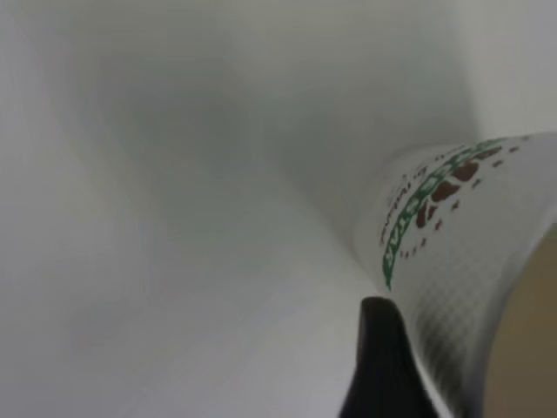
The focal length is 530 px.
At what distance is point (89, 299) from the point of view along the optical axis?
0.198 meters

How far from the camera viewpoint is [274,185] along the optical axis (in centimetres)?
20.3

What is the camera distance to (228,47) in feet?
0.631

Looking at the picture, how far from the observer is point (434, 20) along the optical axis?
0.204 meters

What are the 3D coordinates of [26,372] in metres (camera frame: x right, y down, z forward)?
(-0.095, 0.058, 0.198)

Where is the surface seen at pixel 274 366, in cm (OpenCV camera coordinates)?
(-0.4, 6.1, 21.5)

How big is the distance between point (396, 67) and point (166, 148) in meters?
0.092

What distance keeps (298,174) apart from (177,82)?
0.056 meters

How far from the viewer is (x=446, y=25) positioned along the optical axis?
0.205 metres

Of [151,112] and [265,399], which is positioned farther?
[265,399]

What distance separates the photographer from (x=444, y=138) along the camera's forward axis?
211 millimetres

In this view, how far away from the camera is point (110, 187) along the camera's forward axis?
19.3 cm

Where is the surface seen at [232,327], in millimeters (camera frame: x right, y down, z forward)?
(-20, 44, 209)

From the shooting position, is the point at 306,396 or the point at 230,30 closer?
the point at 230,30

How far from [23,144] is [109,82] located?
0.036 metres

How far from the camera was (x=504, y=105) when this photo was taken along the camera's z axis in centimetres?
21.4

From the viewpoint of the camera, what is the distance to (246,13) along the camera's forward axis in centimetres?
19.1

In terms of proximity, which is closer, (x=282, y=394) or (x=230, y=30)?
(x=230, y=30)

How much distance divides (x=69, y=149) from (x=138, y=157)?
23 mm

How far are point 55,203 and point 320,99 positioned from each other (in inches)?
4.07

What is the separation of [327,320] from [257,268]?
0.120 ft
